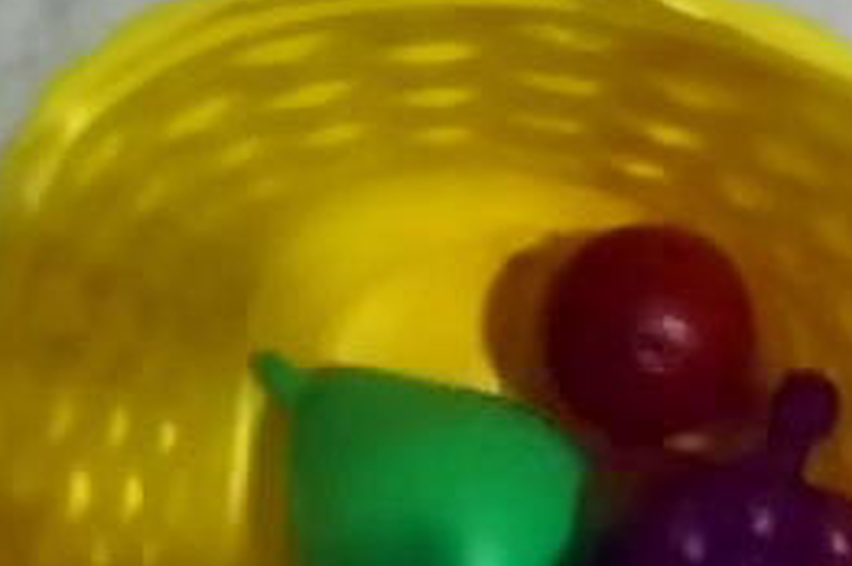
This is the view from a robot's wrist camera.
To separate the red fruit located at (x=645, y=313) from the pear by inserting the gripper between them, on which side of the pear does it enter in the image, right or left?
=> Right
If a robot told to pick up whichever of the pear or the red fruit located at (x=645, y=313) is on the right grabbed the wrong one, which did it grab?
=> The pear
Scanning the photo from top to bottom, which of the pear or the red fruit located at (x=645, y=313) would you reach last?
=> The pear
